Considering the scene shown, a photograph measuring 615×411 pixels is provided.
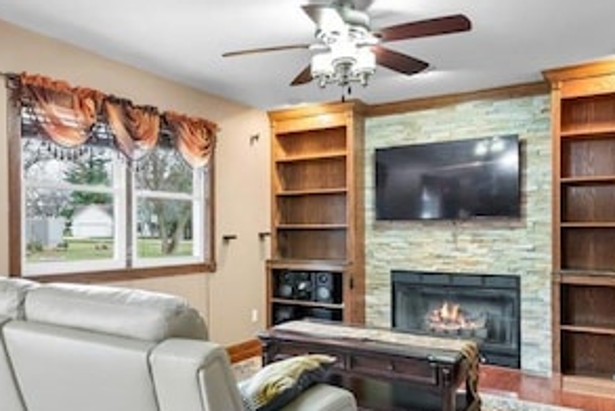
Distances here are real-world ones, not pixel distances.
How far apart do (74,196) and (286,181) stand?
2.90 metres

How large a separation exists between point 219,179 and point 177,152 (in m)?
0.63

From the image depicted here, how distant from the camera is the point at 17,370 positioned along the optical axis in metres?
1.60

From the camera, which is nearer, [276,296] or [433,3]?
[433,3]

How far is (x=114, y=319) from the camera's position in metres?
1.48

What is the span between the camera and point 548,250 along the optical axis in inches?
201

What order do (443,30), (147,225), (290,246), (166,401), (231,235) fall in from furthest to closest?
1. (290,246)
2. (231,235)
3. (147,225)
4. (443,30)
5. (166,401)

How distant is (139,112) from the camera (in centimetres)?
421

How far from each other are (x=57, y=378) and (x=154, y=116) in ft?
10.4

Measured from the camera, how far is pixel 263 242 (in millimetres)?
5907

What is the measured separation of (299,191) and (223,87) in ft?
5.25

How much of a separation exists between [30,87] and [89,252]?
128 centimetres

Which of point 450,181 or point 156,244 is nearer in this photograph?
point 156,244

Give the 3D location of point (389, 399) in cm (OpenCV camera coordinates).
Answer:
(49, 126, 354)

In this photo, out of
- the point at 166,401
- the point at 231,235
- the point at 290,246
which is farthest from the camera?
the point at 290,246

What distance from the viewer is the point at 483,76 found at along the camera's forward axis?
16.4 feet

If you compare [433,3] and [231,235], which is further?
[231,235]

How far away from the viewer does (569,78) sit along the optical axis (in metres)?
4.88

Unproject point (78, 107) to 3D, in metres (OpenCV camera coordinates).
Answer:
(-1.66, -0.69, 3.68)

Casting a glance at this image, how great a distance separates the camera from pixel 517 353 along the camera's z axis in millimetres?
5148

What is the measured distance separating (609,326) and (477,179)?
1.61m

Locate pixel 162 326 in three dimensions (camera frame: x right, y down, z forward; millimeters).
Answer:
(-403, 330, 1407)

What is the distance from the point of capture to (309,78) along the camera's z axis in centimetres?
375
